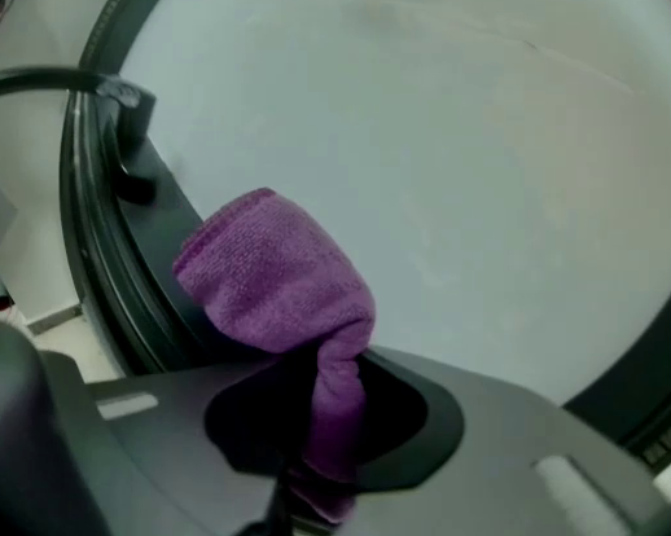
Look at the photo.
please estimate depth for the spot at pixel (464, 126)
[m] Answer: 0.083 m.
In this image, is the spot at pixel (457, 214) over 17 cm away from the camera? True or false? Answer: False.
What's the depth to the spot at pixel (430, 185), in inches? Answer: 3.8 in.
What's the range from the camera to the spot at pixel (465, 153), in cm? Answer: 8.7 cm.
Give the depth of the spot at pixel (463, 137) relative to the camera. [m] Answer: 0.085 m.
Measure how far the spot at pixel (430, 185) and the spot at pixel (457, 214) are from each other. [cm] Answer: 2.2 cm.
